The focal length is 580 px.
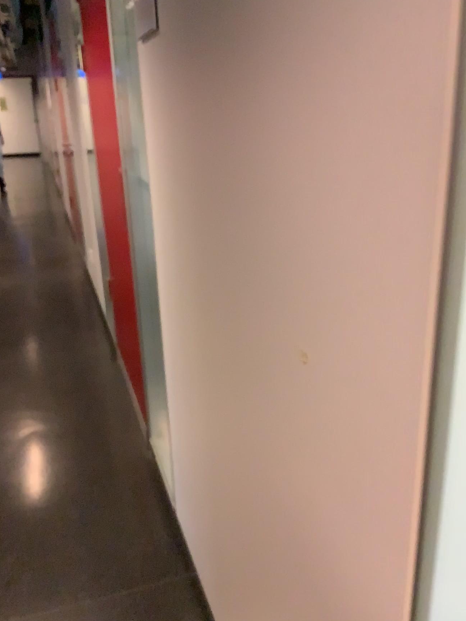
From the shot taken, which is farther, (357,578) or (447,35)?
(357,578)

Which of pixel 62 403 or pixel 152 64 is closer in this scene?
pixel 152 64

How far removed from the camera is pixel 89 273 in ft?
16.0

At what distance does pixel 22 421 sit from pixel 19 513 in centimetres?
68

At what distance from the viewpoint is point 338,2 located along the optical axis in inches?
20.5

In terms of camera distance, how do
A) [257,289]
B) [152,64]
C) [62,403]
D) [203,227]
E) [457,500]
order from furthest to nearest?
[62,403] → [152,64] → [203,227] → [257,289] → [457,500]

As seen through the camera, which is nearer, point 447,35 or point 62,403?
point 447,35

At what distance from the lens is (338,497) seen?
0.66 metres

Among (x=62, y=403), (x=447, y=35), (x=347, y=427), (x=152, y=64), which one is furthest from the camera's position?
(x=62, y=403)

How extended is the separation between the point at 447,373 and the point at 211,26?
0.68 m

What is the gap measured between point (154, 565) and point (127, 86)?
1.52 metres

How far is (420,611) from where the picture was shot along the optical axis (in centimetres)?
55

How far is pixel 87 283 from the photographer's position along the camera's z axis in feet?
15.8

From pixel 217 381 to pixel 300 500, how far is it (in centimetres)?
40

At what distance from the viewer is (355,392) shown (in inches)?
23.3

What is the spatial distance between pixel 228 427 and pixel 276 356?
14.0 inches

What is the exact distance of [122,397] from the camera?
2.86 metres

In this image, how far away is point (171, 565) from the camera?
1801 millimetres

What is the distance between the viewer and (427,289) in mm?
451

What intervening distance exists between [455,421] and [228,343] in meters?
0.61

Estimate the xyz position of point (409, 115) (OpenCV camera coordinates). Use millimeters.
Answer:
(135, -149, 443)

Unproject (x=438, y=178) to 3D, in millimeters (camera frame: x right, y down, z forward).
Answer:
(150, -96, 420)

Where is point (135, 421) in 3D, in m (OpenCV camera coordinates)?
(-0.44, 0.51, 2.64)
